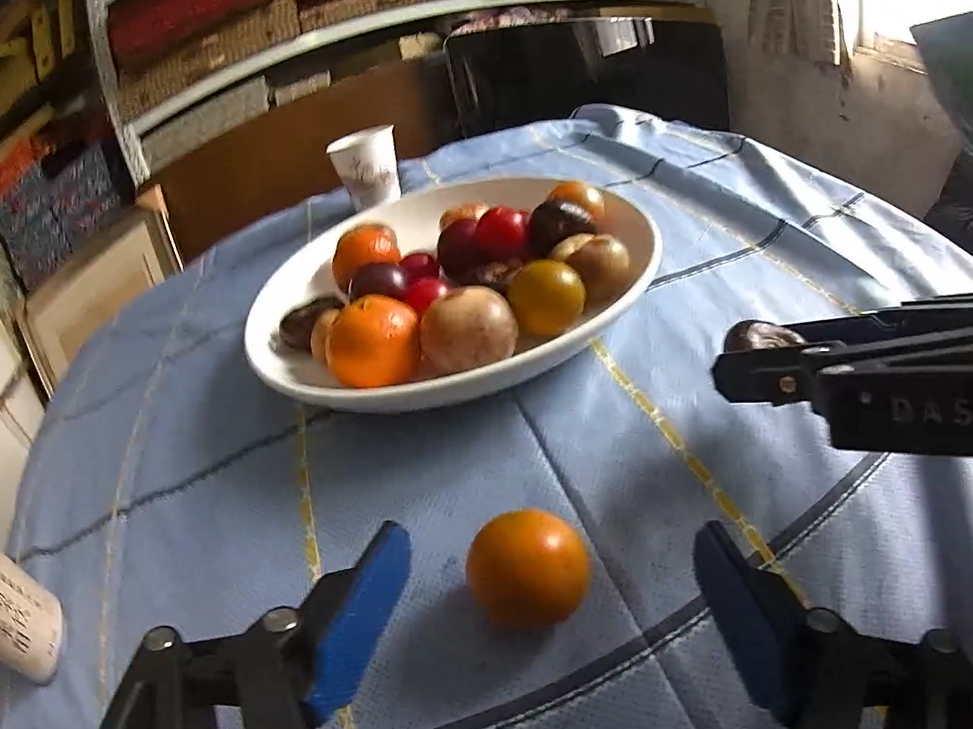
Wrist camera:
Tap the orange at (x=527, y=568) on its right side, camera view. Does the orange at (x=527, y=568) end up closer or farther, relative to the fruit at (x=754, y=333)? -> farther
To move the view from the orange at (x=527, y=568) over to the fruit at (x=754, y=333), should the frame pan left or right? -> right
